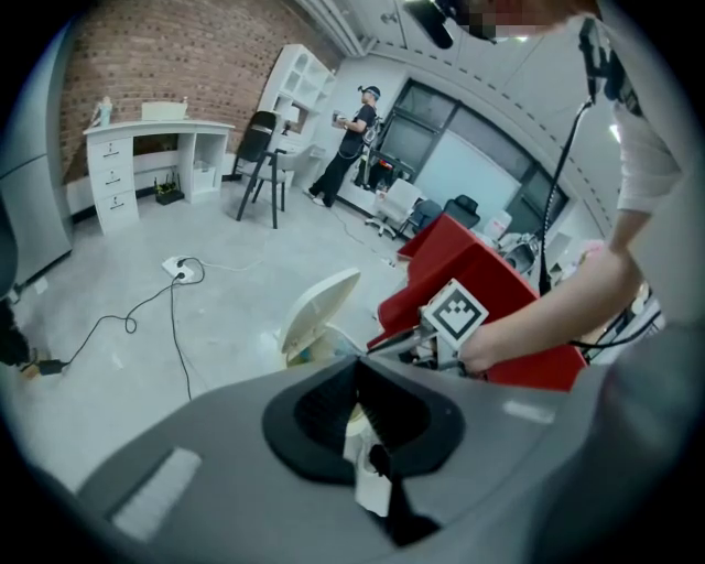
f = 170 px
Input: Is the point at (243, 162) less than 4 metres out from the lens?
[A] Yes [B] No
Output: [A]
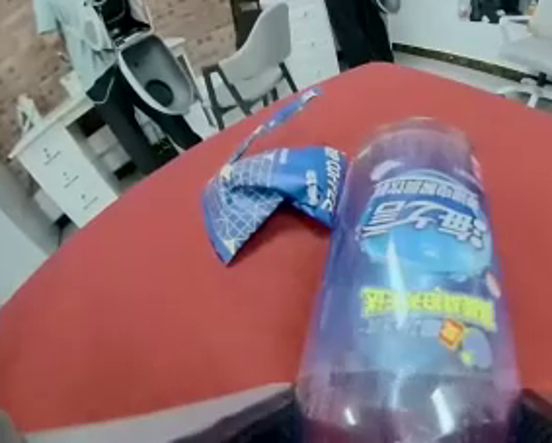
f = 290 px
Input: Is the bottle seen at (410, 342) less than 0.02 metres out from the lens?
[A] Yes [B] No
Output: [B]
